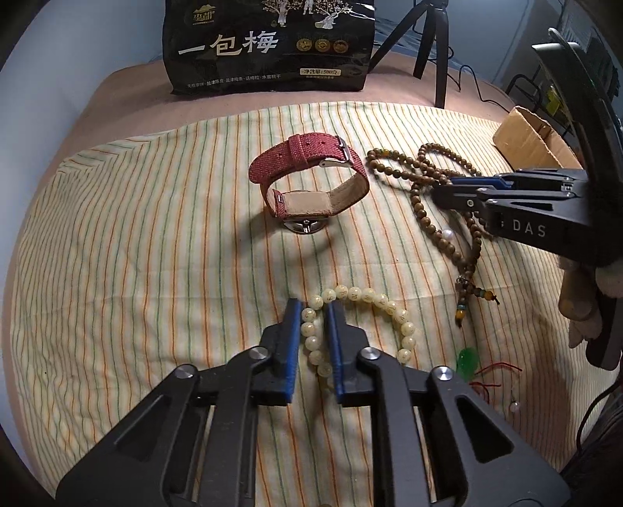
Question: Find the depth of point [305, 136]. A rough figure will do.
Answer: It's 10 cm away.

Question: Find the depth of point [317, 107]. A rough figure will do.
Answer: It's 20 cm away.

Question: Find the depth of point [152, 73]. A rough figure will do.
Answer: It's 25 cm away.

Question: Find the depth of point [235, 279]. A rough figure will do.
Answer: It's 12 cm away.

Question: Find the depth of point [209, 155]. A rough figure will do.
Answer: It's 16 cm away.

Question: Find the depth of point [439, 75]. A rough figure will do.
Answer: It's 23 cm away.

